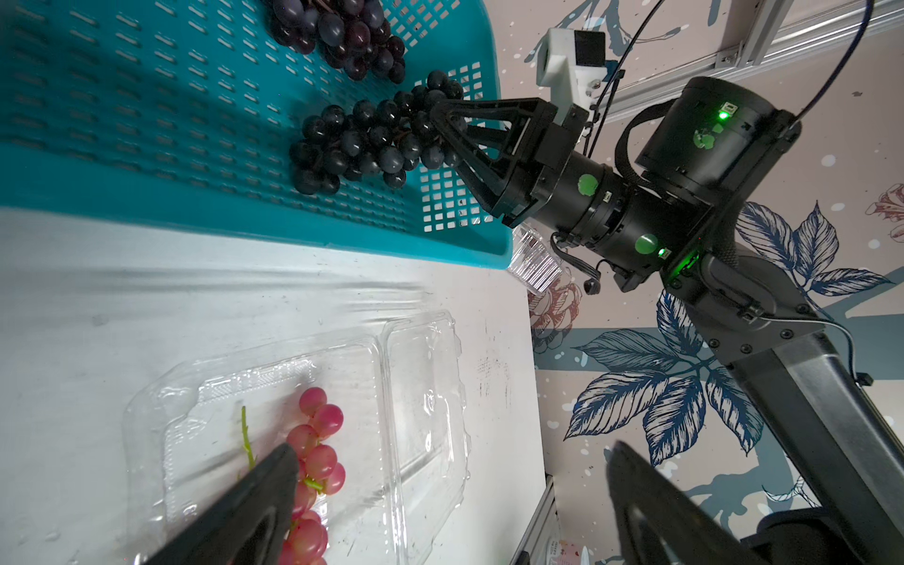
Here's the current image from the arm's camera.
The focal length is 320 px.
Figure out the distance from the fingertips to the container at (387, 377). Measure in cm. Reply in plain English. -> Straight-line range from the fingertips to the container at (387, 377): 21.4 centimeters.
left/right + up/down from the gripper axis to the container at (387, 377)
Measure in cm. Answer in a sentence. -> Aligning the claw with the container at (387, 377) in the gripper's own frame takes 5.9 centimeters to the left and 12.6 centimeters down.
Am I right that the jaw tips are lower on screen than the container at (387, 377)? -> Yes.
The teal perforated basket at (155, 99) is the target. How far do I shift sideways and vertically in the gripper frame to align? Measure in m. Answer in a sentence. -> In gripper coordinates, pointing the fingers straight at the teal perforated basket at (155, 99) calls for a shift of 0.160 meters to the left and 0.091 meters up.
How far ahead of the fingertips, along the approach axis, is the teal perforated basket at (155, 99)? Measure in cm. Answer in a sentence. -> The approach depth from the fingertips to the teal perforated basket at (155, 99) is about 13.2 centimeters.
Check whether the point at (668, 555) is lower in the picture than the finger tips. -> Yes.
